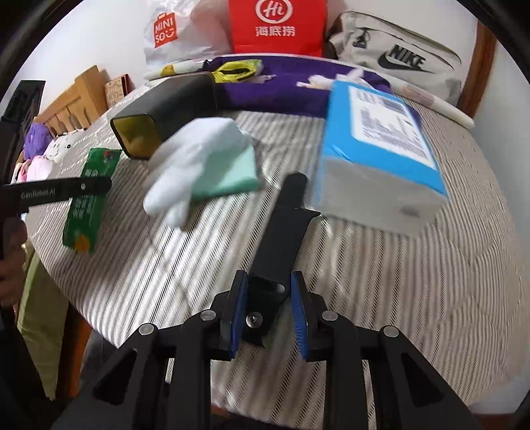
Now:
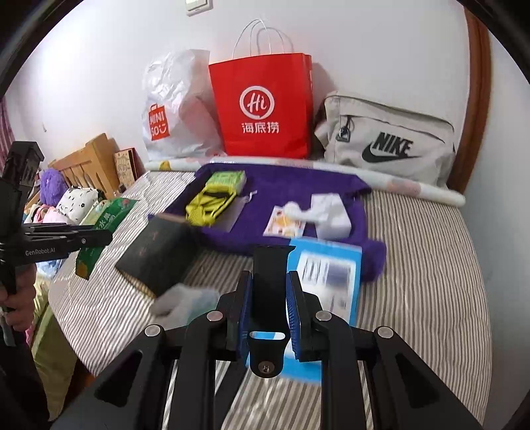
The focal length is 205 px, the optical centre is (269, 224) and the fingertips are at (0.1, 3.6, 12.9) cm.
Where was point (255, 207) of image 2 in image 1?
[277, 82]
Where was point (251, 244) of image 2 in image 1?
[281, 97]
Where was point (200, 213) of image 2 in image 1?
[221, 75]
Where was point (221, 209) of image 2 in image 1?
[243, 76]
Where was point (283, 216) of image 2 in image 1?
[312, 84]
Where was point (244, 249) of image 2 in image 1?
[272, 102]
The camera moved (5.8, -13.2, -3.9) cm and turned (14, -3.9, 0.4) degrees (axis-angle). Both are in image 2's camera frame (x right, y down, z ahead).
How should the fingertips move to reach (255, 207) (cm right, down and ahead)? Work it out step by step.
Match in image 1: (277, 82)
Lens distortion: too large to triangulate
Estimated depth ≈ 37.2 cm
Right of the camera = (x − centre x) × depth ÷ focal length = (255 − 269) × 37.2 ÷ 205 = -2.5 cm
Down from the camera = (y − centre y) × depth ÷ focal length = (207 − 224) × 37.2 ÷ 205 = -3.1 cm
Offset = (right, down, depth) − fingertips = (-2.5, -3.1, 37.2) − (0.1, 3.6, 12.9) = (-2.6, -6.7, 24.3) cm
Is that point where the fingertips would close? no
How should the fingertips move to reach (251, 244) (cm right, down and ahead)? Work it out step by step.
Match in image 1: (281, 97)
Lens distortion: too large to triangulate
Estimated depth ≈ 27.6 cm
Right of the camera = (x − centre x) × depth ÷ focal length = (251 − 269) × 27.6 ÷ 205 = -2.4 cm
Down from the camera = (y − centre y) × depth ÷ focal length = (244 − 224) × 27.6 ÷ 205 = 2.7 cm
Offset = (right, down, depth) − fingertips = (-2.4, 2.7, 27.6) − (0.1, 3.6, 12.9) = (-2.5, -0.9, 14.7) cm
Is that point where the fingertips would close? no
